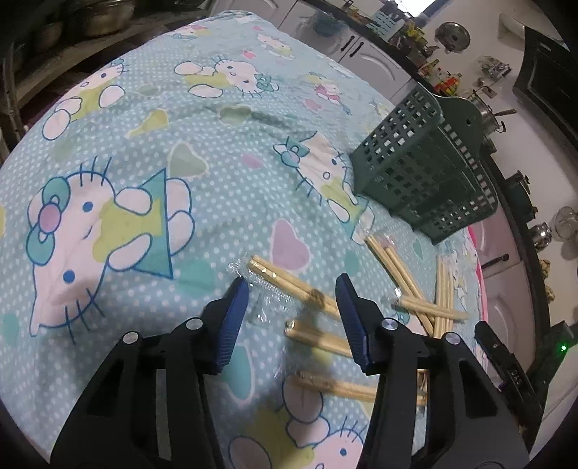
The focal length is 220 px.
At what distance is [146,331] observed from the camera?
3.19 inches

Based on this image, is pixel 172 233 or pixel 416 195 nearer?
pixel 172 233

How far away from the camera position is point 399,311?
6.80 inches

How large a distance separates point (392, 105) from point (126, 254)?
70.1cm

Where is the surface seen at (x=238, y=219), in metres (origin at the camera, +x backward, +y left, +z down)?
(-0.133, 0.031, -0.007)

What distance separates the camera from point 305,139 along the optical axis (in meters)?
0.205

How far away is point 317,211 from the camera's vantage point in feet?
0.551

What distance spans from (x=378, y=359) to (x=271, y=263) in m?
0.083

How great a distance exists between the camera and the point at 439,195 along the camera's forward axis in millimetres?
203

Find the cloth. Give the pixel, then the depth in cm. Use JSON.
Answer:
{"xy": [145, 162], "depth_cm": 11.4}

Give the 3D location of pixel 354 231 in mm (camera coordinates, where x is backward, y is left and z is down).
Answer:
(-183, -56, 1)

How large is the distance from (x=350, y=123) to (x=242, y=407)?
0.335m

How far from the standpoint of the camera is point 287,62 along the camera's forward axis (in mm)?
300

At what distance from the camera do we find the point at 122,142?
110 millimetres

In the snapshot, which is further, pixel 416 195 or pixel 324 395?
pixel 416 195

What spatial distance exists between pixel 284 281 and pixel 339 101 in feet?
1.031

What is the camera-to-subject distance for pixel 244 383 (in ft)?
0.305

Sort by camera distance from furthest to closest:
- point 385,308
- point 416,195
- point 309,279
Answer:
point 416,195 → point 385,308 → point 309,279
